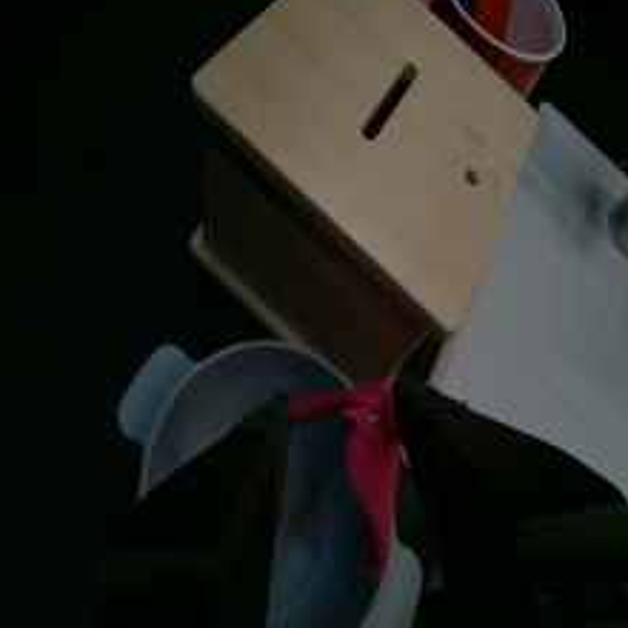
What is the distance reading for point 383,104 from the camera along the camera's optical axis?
0.811 ft

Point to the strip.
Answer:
(375, 475)

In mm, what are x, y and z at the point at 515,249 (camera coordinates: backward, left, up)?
(-356, -164, 39)

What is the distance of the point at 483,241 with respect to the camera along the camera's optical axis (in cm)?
22.1

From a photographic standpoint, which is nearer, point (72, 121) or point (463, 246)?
point (463, 246)

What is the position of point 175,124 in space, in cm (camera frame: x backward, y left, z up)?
(-32.5, 9.9, 10.1)

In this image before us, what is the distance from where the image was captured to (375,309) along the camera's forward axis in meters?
0.226

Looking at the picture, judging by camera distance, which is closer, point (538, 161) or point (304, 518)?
point (304, 518)

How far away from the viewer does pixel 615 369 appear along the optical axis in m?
0.340

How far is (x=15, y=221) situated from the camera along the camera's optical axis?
0.272 m

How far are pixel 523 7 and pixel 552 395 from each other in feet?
0.759

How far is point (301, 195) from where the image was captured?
0.672 ft

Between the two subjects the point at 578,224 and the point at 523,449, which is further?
the point at 578,224

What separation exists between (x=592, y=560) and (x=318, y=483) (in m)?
0.177

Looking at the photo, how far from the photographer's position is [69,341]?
256mm

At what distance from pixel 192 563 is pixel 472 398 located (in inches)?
10.25

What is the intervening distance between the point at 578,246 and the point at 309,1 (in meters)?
0.278

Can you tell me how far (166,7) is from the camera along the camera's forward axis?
0.362 m
